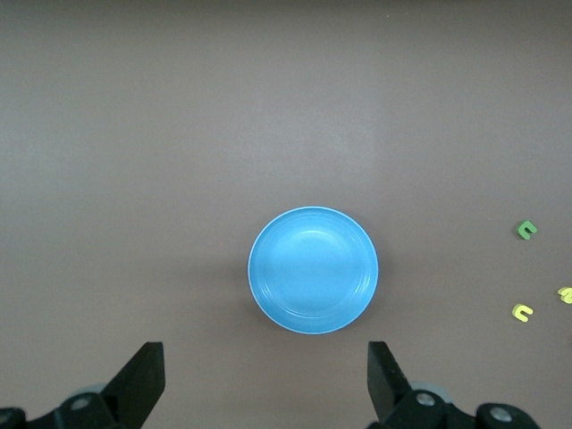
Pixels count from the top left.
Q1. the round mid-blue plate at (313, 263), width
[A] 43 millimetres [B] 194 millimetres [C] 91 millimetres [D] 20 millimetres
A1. B

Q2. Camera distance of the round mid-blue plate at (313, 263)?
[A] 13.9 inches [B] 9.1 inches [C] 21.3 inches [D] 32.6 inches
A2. C

